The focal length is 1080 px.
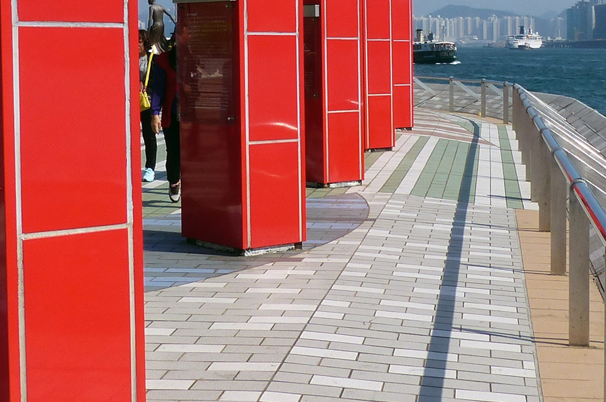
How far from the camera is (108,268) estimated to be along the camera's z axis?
439cm

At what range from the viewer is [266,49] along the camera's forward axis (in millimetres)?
7920

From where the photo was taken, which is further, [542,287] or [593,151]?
[593,151]

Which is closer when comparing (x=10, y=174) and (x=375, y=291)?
(x=10, y=174)

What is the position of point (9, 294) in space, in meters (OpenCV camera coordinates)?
(-1.08, 0.34, 4.17)

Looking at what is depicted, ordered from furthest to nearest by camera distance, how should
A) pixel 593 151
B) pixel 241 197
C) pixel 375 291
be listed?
1. pixel 593 151
2. pixel 241 197
3. pixel 375 291

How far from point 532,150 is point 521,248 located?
8.91 feet

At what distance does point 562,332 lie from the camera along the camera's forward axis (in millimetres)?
5788

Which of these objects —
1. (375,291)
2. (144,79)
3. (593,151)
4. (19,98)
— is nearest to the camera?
(19,98)

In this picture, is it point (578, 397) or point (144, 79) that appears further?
point (144, 79)

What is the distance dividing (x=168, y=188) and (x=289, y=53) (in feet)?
12.9

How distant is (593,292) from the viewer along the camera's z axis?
22.7 feet

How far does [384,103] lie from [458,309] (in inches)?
377

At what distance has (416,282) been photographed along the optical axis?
6988 mm

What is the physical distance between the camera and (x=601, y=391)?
479 centimetres

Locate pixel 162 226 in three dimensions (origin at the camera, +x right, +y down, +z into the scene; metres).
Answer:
(-1.17, 0.21, 9.28)

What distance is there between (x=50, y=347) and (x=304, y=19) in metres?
7.96

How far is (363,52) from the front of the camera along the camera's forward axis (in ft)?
44.9

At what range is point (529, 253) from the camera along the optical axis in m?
8.11

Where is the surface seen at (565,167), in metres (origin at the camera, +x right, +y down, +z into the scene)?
(1.49, -0.18, 5.99)

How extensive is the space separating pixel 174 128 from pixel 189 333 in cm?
501

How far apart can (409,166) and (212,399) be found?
938 centimetres

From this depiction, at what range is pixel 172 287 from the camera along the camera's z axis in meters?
6.90
